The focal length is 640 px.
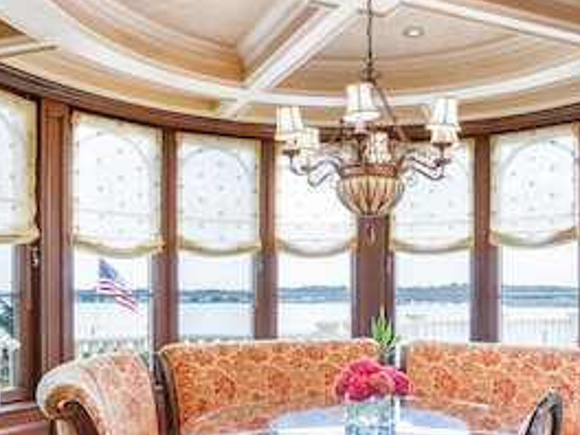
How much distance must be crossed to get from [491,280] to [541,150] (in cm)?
103

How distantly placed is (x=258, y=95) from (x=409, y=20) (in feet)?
3.79

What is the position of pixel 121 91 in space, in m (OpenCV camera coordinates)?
(-1.13, -0.83, 4.60)

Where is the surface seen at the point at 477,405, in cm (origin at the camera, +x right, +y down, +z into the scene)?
(108, 108, 348)

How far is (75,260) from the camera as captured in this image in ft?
14.6

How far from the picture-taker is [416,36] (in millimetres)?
4160

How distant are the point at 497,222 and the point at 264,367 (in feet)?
7.11

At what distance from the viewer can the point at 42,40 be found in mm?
3696

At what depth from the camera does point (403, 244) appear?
5126 millimetres

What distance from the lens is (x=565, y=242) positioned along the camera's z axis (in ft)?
15.0

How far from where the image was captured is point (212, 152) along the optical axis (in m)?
5.11

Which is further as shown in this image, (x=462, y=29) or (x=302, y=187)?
(x=302, y=187)

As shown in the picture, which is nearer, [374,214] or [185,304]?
[374,214]

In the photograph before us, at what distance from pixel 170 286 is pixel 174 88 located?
141cm

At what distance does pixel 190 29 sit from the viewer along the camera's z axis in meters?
4.14

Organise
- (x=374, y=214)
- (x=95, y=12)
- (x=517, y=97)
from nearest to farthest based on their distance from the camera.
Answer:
1. (x=374, y=214)
2. (x=95, y=12)
3. (x=517, y=97)

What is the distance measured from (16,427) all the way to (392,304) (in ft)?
9.46

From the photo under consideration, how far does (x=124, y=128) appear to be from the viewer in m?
4.75

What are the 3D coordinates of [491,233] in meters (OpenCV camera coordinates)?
(1.56, 0.14, 4.87)

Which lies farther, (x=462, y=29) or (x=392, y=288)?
(x=392, y=288)

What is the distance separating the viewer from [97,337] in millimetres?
4529

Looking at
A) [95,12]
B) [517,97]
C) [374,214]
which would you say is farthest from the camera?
[517,97]

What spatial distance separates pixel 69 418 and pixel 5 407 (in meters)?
2.15
